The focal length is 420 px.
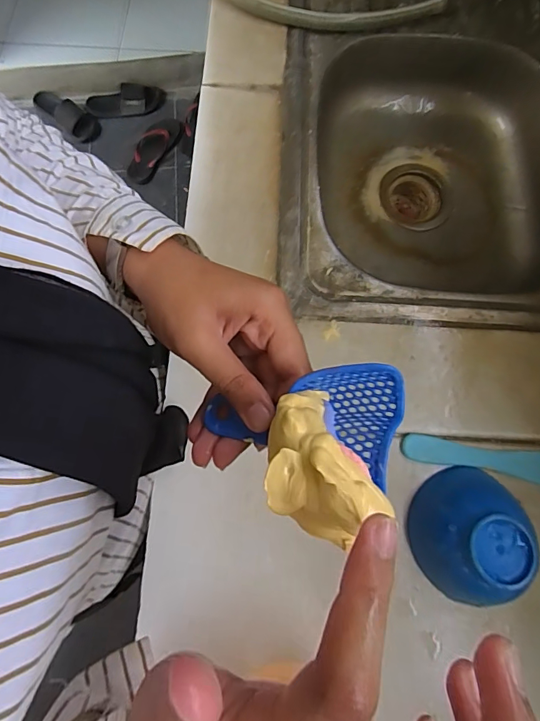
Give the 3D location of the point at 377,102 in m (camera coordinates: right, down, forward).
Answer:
(0.158, -0.378, 0.562)

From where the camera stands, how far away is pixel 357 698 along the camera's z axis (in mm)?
128

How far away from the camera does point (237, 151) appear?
0.462 meters

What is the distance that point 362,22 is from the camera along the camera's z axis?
0.466 m

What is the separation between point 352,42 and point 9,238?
52.6 centimetres

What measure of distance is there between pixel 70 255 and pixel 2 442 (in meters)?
0.094

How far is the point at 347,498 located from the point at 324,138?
0.545 m

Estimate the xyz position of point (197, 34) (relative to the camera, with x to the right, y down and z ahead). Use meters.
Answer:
(-0.283, -1.274, 1.432)

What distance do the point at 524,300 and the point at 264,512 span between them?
0.338 m

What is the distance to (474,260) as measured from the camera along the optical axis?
56.3cm

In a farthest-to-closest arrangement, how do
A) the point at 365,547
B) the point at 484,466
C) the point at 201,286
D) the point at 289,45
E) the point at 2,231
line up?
the point at 289,45 → the point at 484,466 → the point at 201,286 → the point at 2,231 → the point at 365,547

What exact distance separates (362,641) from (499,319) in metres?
0.396

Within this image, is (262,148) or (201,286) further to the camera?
(262,148)

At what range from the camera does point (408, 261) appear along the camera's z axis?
574mm

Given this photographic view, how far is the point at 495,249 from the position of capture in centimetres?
56.2

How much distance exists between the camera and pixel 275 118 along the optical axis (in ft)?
1.519

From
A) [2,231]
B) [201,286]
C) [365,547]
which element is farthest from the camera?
[201,286]

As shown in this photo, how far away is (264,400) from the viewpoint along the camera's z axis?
0.215 m

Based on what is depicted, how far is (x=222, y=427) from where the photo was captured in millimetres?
227

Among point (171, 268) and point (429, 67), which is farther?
point (429, 67)

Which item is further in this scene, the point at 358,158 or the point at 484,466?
the point at 358,158

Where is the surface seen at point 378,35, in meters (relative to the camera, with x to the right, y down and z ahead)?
(0.142, -0.423, 0.485)

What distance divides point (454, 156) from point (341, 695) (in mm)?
648
